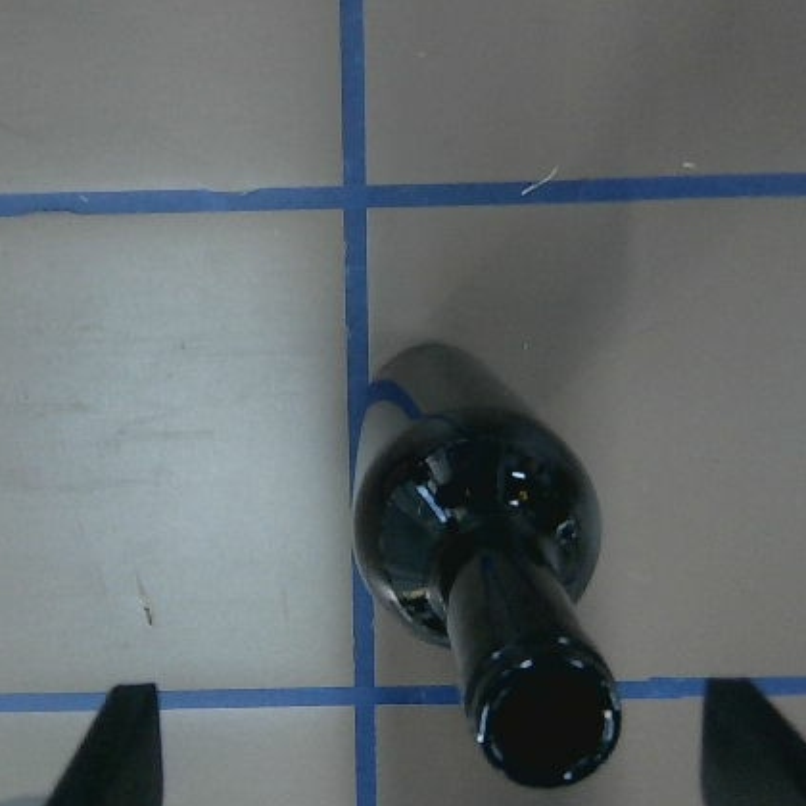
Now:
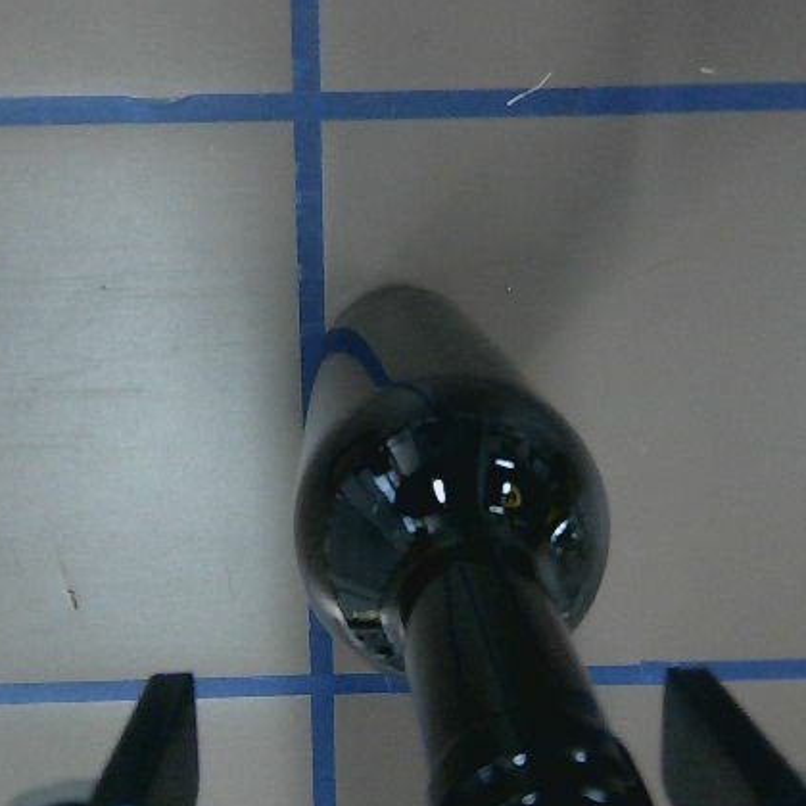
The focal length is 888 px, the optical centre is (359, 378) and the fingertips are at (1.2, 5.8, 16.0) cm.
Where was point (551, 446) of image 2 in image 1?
[555, 464]
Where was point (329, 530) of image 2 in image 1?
[382, 530]
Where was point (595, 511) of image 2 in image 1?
[590, 518]
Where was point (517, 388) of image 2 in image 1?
[527, 419]
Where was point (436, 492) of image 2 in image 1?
[465, 494]
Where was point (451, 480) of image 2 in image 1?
[477, 487]
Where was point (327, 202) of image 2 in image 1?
[370, 275]
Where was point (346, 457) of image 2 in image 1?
[393, 473]
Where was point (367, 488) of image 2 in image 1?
[411, 495]
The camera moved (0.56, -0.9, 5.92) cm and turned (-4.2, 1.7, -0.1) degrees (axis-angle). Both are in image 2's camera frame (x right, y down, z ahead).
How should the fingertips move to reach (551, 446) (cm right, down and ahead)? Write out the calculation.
Same point in image 1: (555, 464)
Lens distortion: small
With the camera's turn undone = (555, 464) rotated by (4.2, -1.7, 0.1) degrees = (527, 399)
Disparity in y = 399 - 446 = -47 px
Pixels from centre = 399 - 378 = 21 px
Depth = (focal length · move down - pixels from centre · move ahead) / disparity = (888 · (-0.9) - 21 · 5.92) / (-47) = (-799.2 - 124.32) / (-47) = -923.52 / (-47) = 19.6 cm
Right of the camera = (x - centre x) · depth / focal length = (551 - 359) · 19.6 / 888 = 4.2 cm
Down from the camera = (y - centre y) · depth / focal length = (446 - 378) · 19.6 / 888 = 1.5 cm
From the fingertips = (right, down, depth) - fingertips = (4.2, 1.5, 19.6) - (1.2, 5.8, 16.0) = (3.0, -4.3, 3.6) cm
If I closed now, would that point be between the fingertips? no
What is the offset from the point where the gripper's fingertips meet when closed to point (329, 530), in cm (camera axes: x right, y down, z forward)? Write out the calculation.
Same point in image 1: (382, 530)
Lens distortion: small
With the camera's turn undone = (382, 530) rotated by (4.2, -1.7, 0.1) degrees = (355, 464)
Disparity in y = 464 - 530 = -66 px
Pixels from centre = 464 - 378 = 86 px
Depth = (focal length · move down - pixels from centre · move ahead) / disparity = (888 · (-0.9) - 86 · 5.92) / (-66) = (-799.2 - 509.12) / (-66) = -1308.32 / (-66) = 19.8 cm
Right of the camera = (x - centre x) · depth / focal length = (329 - 359) · 19.8 / 888 = -0.7 cm
Down from the camera = (y - centre y) · depth / focal length = (530 - 378) · 19.8 / 888 = 3.4 cm
From the fingertips = (right, down, depth) - fingertips = (-0.7, 3.4, 19.8) - (1.2, 5.8, 16.0) = (-1.9, -2.4, 3.8) cm
If I closed now, would that point be between the fingertips? no
